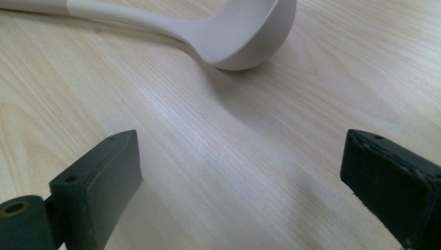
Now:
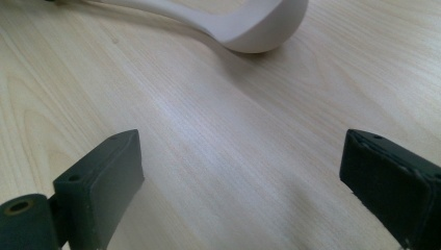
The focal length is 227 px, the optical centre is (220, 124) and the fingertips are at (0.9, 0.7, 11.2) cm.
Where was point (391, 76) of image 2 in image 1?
[381, 59]
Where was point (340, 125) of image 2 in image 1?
[332, 110]
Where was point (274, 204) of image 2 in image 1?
[275, 202]
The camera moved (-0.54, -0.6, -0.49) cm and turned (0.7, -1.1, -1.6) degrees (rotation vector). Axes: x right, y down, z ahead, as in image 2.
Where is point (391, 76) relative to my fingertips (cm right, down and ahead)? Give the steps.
Match in image 1: (381, 59)
Lens distortion: small
With the camera's turn undone = (381, 59) rotated by (-0.7, 1.1, 1.6) degrees = (389, 66)
Parallax in y = 66 − 76 = -10 px
Pixels from centre = 66 − 124 = -58 px
Depth = (focal length × move down − pixels from centre × move ahead) / parallax = (227 × (-0.6) − (-58) × (-0.49)) / (-10) = (-136.2 − 28.42) / (-10) = -164.62 / (-10) = 16.5 cm
Right of the camera ≈ 12.6 cm
Down from the camera ≈ -3.5 cm
From the fingertips = (right, down, depth) − fingertips = (12.6, -3.5, 16.5) − (0.9, 0.7, 11.2) = (11.7, -4.2, 5.3) cm
Would closing now pinch that exact spot? no
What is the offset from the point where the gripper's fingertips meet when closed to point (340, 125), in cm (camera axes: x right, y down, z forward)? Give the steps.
Match in image 1: (332, 110)
Lens distortion: small
With the camera's turn undone = (332, 110) rotated by (-0.7, 1.1, 1.6) degrees = (338, 116)
Parallax in y = 116 − 125 = -9 px, too small to triangulate
Depth ≈ 14.6 cm
Right of the camera = (x − centre x) × depth / focal length = (340 − 220) × 14.6 / 227 = 7.7 cm
Down from the camera = (y − centre y) × depth / focal length = (125 − 124) × 14.6 / 227 = 0.1 cm
From the fingertips = (right, down, depth) − fingertips = (7.7, 0.1, 14.6) − (0.9, 0.7, 11.2) = (6.8, -0.6, 3.4) cm
Would closing now pinch that exact spot? no
